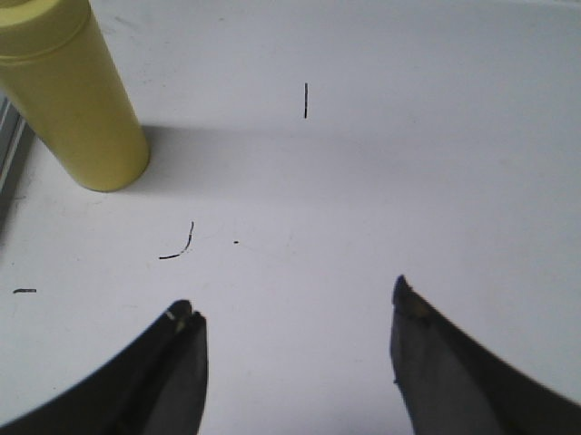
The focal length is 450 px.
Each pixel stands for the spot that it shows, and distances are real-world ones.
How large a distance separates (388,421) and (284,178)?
0.190 metres

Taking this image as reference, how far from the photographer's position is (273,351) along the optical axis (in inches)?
12.03

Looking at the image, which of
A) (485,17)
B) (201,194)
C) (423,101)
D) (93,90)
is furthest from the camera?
(485,17)

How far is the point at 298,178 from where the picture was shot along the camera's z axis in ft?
1.200

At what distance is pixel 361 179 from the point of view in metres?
0.368

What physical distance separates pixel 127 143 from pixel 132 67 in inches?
4.67

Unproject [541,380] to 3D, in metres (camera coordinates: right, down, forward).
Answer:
(0.173, 0.118, 0.307)

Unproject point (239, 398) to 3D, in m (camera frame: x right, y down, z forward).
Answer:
(-0.032, 0.124, 0.292)

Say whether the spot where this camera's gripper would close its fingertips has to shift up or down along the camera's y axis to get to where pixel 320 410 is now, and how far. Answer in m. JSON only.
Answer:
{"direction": "down", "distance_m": 0.100}

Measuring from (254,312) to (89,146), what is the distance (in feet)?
0.516

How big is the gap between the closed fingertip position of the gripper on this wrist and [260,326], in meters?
0.203

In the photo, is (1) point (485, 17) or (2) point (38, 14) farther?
(1) point (485, 17)

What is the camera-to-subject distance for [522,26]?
0.455 metres

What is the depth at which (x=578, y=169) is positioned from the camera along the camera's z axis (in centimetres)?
38.5

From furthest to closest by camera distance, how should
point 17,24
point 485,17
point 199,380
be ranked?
point 485,17
point 17,24
point 199,380

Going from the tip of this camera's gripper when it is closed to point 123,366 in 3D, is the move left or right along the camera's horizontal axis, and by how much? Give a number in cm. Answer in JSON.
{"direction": "left", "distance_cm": 3.3}

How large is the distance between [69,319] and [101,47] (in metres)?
0.180

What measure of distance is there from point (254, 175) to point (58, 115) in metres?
0.151

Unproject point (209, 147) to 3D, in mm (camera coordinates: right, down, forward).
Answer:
(-65, -50, 373)

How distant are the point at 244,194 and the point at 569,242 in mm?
258

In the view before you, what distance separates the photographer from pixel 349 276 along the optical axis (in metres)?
0.331

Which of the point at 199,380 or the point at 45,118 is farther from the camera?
the point at 45,118

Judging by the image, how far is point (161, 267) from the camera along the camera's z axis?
32.6 cm

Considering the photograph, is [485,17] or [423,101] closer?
[423,101]

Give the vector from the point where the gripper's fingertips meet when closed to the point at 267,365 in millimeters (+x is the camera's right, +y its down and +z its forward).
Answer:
(-17, 75, 185)

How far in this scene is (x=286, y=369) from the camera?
0.987 ft

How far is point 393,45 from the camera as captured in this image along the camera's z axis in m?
0.434
